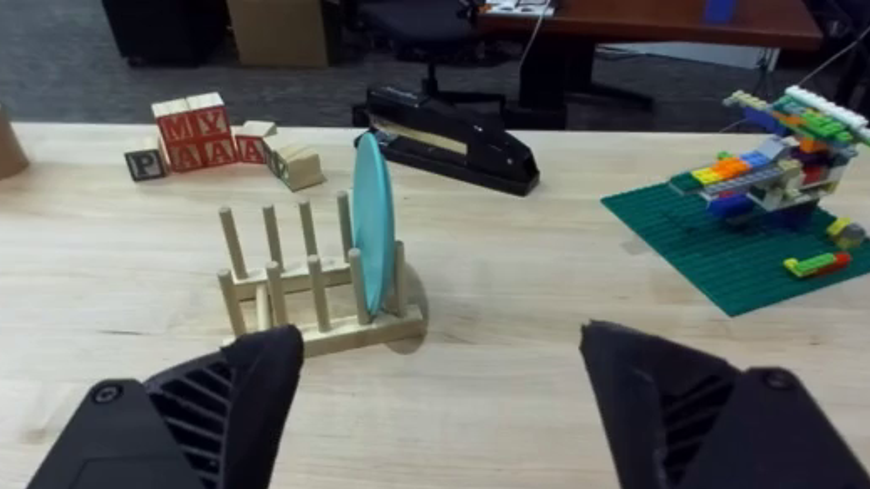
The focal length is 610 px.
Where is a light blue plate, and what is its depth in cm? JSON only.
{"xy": [372, 193], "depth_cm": 35.8}
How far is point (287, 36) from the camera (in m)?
2.929
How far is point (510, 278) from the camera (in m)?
0.452
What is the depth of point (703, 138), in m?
0.619
